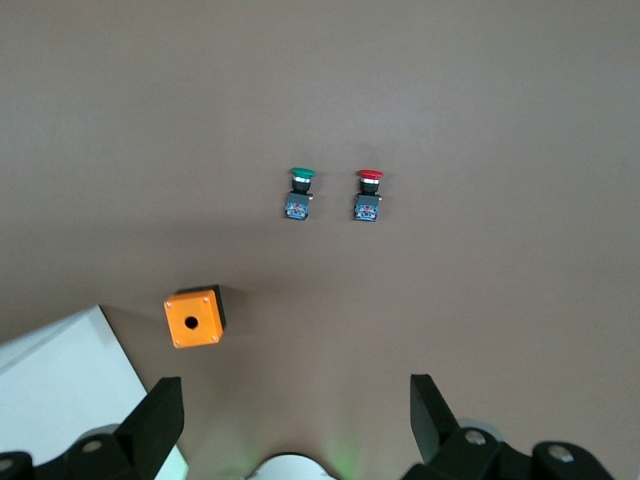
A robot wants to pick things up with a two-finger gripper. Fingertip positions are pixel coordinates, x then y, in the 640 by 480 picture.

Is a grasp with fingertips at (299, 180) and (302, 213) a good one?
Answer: No

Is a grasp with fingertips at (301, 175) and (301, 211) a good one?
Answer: No

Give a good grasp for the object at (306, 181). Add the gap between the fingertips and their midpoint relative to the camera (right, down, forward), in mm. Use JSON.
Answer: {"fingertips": [[283, 189], [318, 197]], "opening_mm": 58, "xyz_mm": [-34, -77, 623]}

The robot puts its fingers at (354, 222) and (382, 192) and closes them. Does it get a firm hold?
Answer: Yes

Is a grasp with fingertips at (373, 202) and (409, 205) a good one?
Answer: No

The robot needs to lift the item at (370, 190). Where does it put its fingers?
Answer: [[349, 193], [385, 196]]

